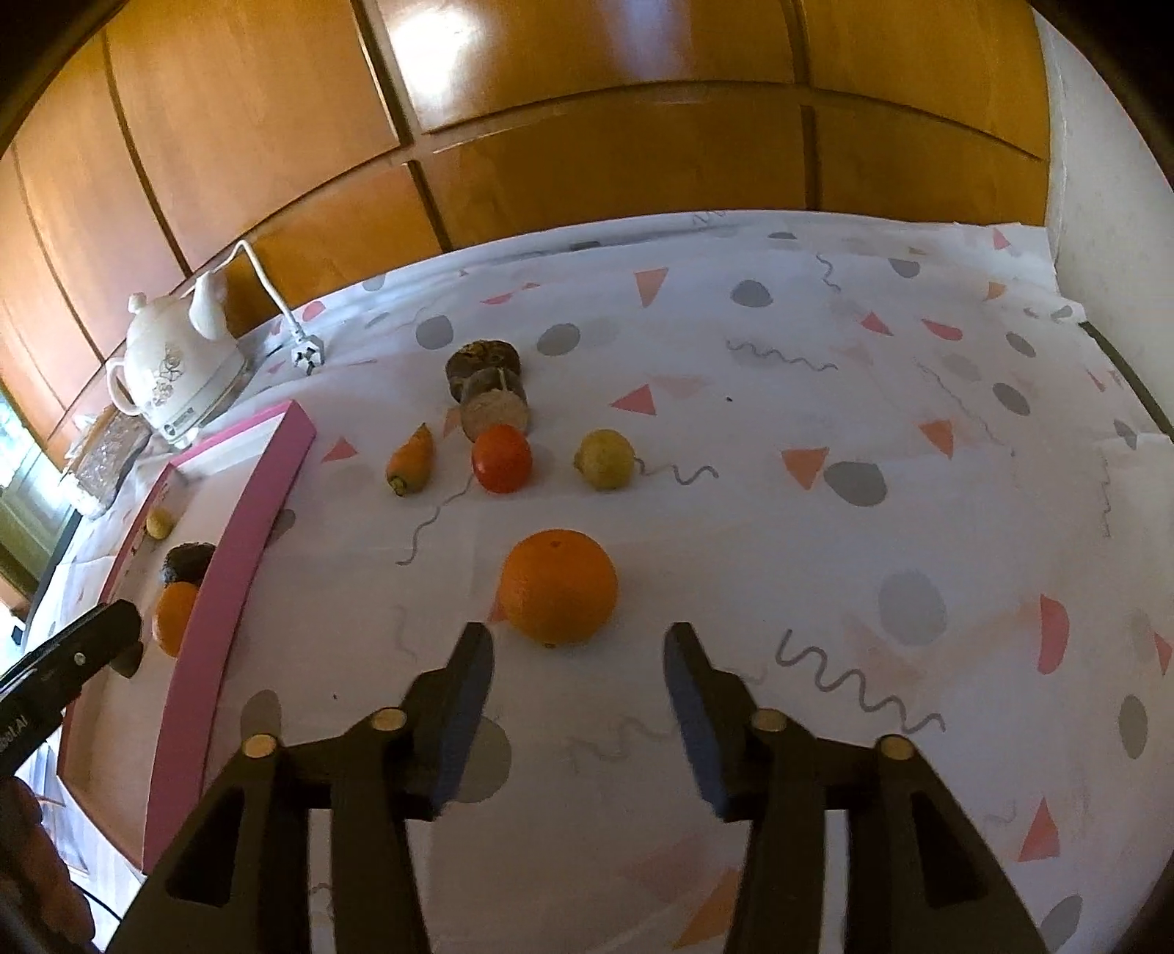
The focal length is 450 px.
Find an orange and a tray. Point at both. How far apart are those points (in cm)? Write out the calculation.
Orange: at (560, 588), depth ≈ 13.5 cm
Tray: at (234, 485), depth ≈ 26.4 cm
Offset in the image plane ≈ 25.1 cm
Depth offset = 26.4 − 13.5 = 12.9 cm
Straight-line distance = √(offset in the image plane² + depth offset²) = √(25.1² + 12.9²) = 28.2 cm
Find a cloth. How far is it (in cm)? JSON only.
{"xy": [899, 501], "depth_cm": 15.6}
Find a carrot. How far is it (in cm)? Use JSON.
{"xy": [409, 468], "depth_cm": 20.9}
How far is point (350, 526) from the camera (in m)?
0.209
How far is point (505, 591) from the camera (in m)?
0.142
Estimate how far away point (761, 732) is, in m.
0.070
